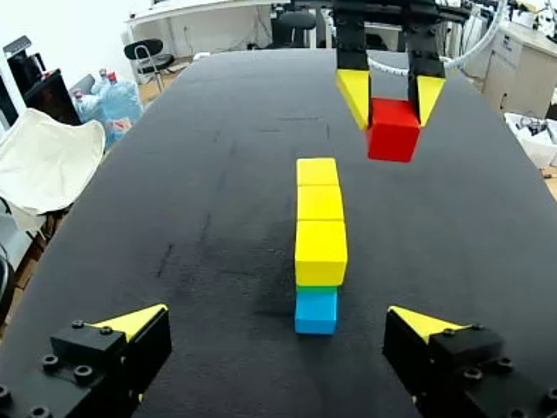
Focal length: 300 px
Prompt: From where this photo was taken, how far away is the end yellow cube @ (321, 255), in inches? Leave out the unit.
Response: 6.8

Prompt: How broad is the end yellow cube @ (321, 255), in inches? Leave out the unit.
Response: 1.2

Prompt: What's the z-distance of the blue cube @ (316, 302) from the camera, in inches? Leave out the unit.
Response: 8.3

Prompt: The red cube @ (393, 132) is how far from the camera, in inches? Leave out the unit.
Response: 6.7

